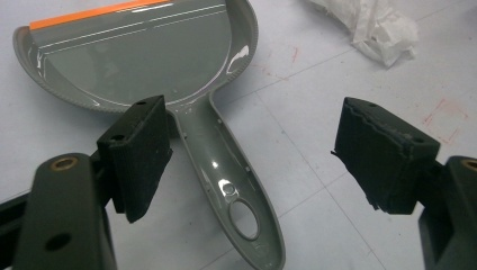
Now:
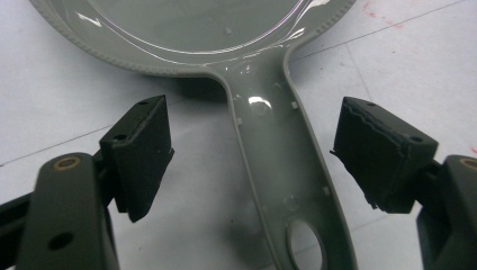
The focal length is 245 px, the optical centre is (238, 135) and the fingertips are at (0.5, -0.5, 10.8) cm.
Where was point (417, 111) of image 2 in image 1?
[310, 127]
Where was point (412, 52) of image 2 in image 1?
[297, 93]
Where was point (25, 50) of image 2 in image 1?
[12, 117]
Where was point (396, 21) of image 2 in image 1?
[284, 77]
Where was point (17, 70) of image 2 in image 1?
[4, 132]
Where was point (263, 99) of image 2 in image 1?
[202, 126]
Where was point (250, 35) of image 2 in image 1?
[190, 91]
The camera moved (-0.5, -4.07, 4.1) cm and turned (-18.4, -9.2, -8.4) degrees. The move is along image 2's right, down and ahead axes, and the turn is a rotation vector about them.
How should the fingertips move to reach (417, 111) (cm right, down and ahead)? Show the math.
Match in image 1: (310, 127)
Lens distortion: small
With the camera's turn undone = (310, 127) rotated by (18.4, 9.2, 8.4) degrees = (368, 57)
Shift in y = 57 − 111 = -54 px
Pixels from centre = 57 − 135 = -78 px
Depth = (focal length × move down − pixels from centre × move ahead) / shift = (245 × (-4.07) − (-78) × 4.1) / (-54) = (-997.15 − (-319.8)) / (-54) = -677.35 / (-54) = 12.5 cm
Right of the camera ≈ 9.3 cm
Down from the camera ≈ -1.2 cm
Offset = (right, down, depth) − fingertips = (9.3, -1.2, 12.5) − (0.5, -0.5, 10.8) = (8.8, -0.7, 1.7) cm
Between the fingers? no
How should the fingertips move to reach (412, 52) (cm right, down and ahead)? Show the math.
Match in image 1: (297, 93)
Lens distortion: small
With the camera's turn undone = (297, 93) rotated by (18.4, 9.2, 8.4) degrees = (364, 13)
Shift in x = 364 − 412 = -48 px
Pixels from centre = 364 − 238 = 126 px
Depth = (focal length × move right − pixels from centre × move ahead) / shift = (245 × (-0.5) − 126 × 4.1) / (-48) = (-122.5 − 516.6) / (-48) = -639.1 / (-48) = 13.3 cm
Right of the camera = (x − centre x) × depth / focal length = (412 − 238) × 13.3 / 245 = 9.4 cm
Down from the camera = (y − centre y) × depth / focal length = (52 − 135) × 13.3 / 245 = -4.5 cm
Offset = (right, down, depth) − fingertips = (9.4, -4.5, 13.3) − (0.5, -0.5, 10.8) = (8.9, -4.0, 2.5) cm
Between the fingers? no
